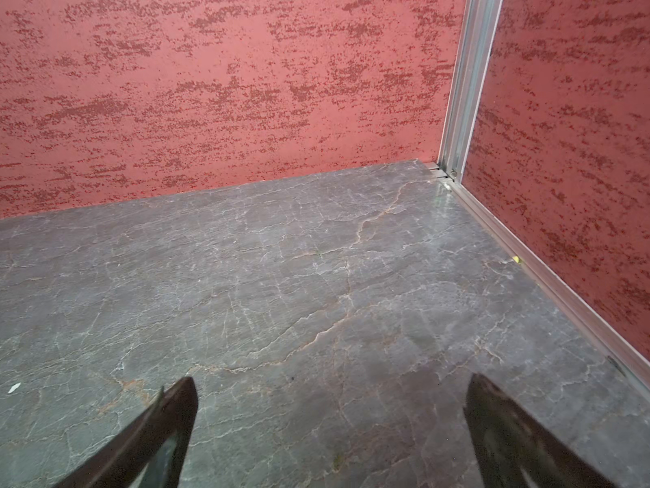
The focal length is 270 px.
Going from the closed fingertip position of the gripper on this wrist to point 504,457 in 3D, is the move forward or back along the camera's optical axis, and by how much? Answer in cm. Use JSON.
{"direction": "back", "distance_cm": 2.3}

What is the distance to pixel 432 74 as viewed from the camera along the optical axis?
1.329 ft

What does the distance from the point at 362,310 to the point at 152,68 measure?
387 millimetres

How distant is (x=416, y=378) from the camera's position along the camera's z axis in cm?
20.0

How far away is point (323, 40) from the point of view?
0.360 m

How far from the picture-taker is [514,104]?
344 millimetres

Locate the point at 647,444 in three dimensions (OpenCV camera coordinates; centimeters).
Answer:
(19.0, 11.0, 16.3)

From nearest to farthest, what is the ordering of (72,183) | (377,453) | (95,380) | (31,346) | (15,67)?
(377,453)
(95,380)
(31,346)
(15,67)
(72,183)

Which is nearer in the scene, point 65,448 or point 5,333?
point 65,448

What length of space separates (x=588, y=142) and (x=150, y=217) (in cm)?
52.1

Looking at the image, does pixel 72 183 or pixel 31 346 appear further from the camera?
pixel 72 183

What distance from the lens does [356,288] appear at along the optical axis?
0.266 meters

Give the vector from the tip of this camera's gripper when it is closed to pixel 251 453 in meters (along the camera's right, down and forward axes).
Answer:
(-0.046, 0.075, 0.079)

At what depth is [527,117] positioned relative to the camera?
0.326m

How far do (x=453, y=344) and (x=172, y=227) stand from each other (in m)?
0.352

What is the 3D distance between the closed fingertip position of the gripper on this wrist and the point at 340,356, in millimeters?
127

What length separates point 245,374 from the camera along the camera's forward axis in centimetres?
21.3

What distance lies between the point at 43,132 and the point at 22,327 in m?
0.271

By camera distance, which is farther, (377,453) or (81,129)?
(81,129)

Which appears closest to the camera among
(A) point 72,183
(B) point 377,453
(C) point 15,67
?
(B) point 377,453

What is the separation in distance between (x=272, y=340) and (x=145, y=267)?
7.33 inches

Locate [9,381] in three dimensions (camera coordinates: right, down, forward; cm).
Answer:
(-25.3, 10.3, 22.4)

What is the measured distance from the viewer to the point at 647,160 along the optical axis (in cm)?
22.0

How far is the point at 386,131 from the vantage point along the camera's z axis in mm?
446

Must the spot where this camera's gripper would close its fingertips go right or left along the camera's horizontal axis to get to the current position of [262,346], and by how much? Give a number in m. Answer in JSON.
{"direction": "left", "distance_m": 0.051}

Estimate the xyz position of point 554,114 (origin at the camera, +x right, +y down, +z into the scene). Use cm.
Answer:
(25.0, -13.1, 29.2)

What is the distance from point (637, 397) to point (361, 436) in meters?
0.183
